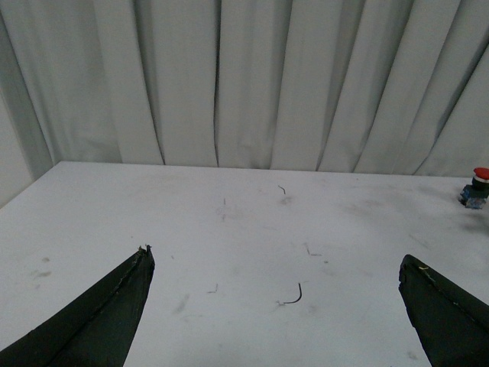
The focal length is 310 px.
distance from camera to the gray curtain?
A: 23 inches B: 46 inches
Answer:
A
